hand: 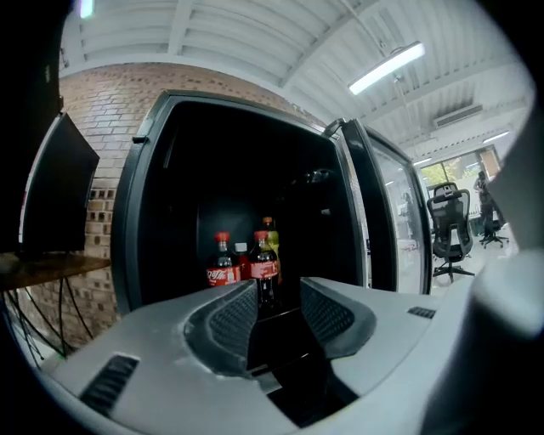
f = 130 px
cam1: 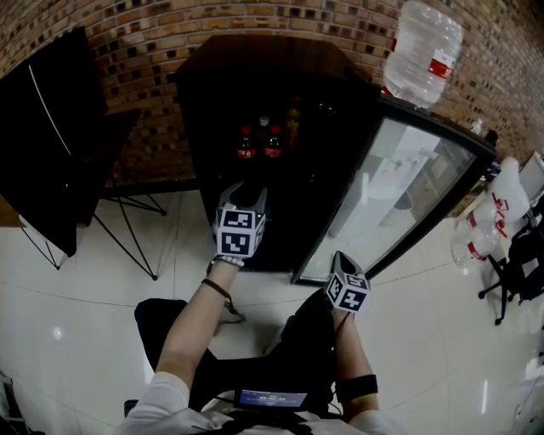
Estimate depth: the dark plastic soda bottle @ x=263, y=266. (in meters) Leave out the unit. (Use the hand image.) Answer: 0.240
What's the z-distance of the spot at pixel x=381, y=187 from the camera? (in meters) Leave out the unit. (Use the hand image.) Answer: 0.183
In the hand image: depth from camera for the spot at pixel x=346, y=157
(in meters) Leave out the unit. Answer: 0.246
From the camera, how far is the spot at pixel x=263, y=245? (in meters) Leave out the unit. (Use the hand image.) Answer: 0.268
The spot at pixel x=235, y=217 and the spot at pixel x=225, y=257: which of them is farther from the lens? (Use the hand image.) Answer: spot at pixel x=235, y=217
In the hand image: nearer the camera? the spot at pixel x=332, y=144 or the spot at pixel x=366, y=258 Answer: spot at pixel x=366, y=258
